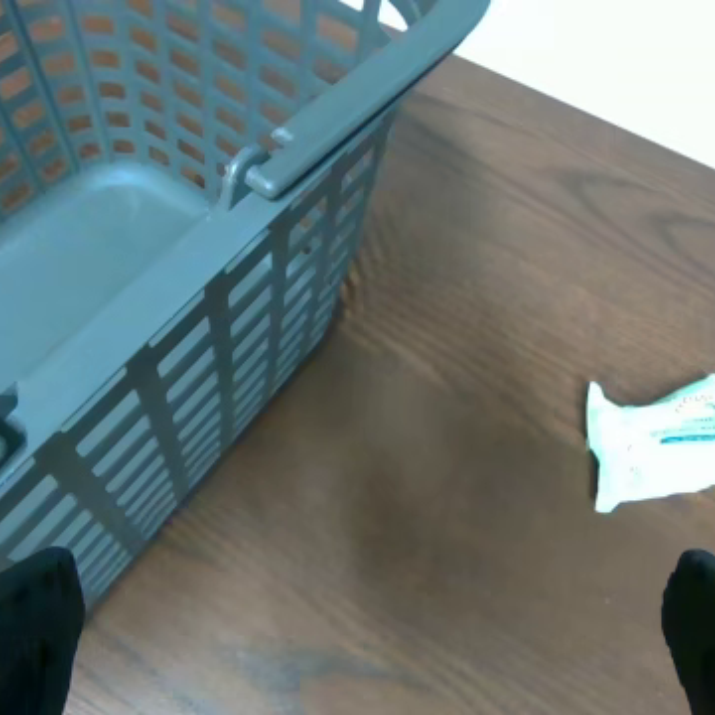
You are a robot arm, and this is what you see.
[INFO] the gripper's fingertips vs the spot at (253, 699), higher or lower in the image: higher
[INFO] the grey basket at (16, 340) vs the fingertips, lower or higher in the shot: higher
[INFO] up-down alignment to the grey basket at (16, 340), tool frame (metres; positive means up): -0.105
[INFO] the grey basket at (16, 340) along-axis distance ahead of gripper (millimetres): 319
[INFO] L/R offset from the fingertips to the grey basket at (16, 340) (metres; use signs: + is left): 0.235
